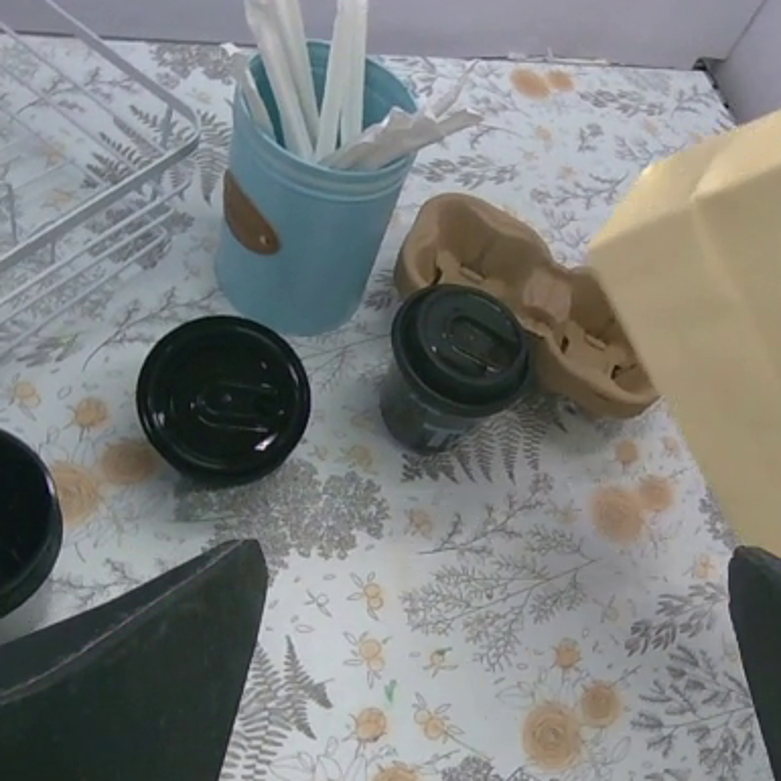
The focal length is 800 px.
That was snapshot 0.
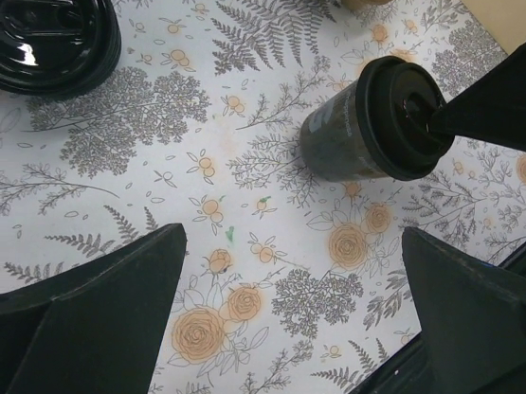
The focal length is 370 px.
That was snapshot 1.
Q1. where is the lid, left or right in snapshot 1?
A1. Right

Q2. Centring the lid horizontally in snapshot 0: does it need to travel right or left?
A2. Right

